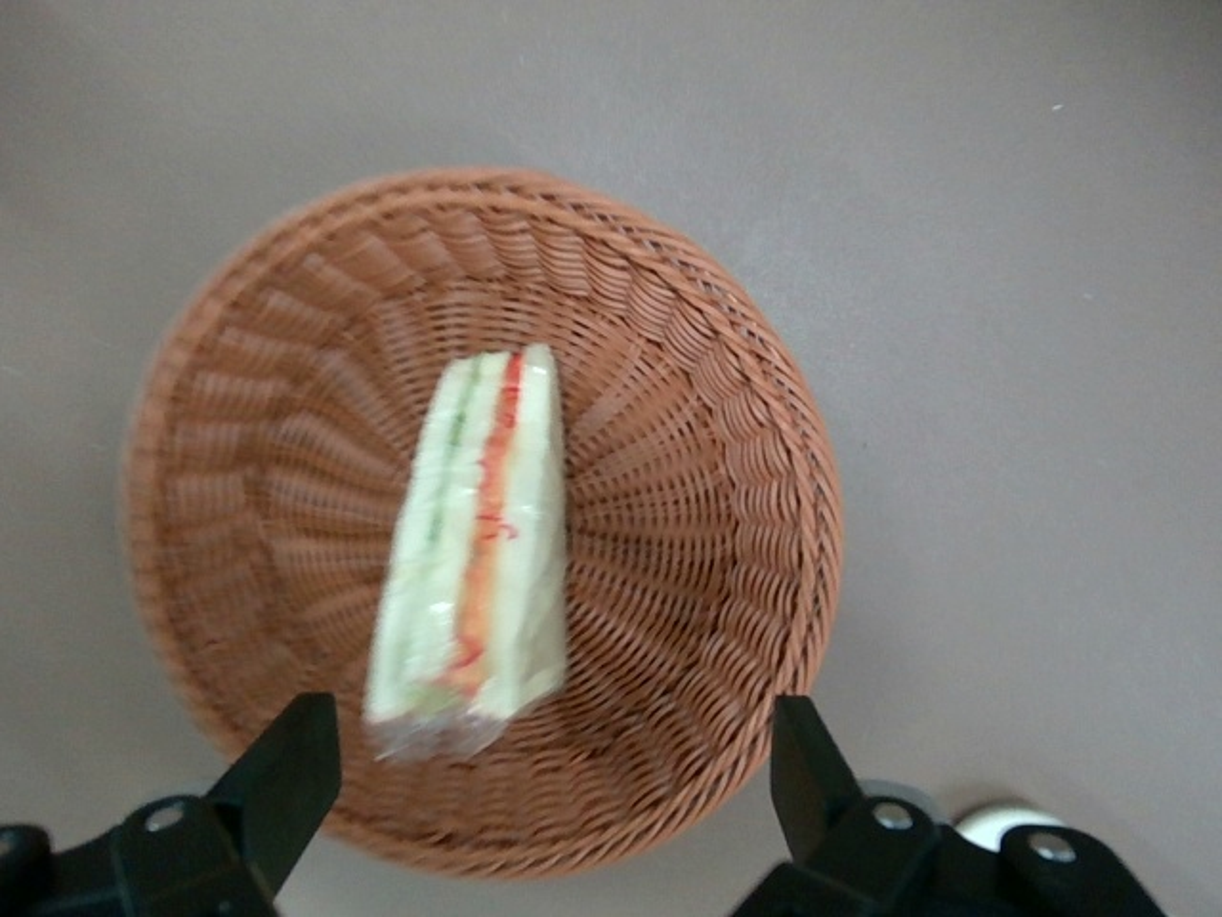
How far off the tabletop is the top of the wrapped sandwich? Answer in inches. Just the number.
5.2
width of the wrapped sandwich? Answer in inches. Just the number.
2.3
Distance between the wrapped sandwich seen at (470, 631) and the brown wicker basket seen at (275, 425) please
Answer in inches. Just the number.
6.5
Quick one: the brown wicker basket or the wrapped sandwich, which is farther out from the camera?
brown wicker basket
